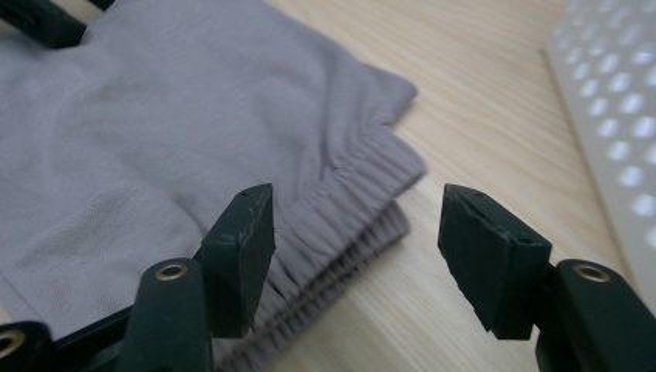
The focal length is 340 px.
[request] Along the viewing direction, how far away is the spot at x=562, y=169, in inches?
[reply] ~6.7in
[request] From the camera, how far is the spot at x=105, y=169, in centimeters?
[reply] ~15.7cm
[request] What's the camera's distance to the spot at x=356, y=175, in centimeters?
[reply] ~14.8cm
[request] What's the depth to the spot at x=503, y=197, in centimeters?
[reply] ~16.2cm
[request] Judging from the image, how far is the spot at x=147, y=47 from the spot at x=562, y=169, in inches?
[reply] ~9.6in
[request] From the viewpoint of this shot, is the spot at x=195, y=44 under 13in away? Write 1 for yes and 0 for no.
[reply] 1
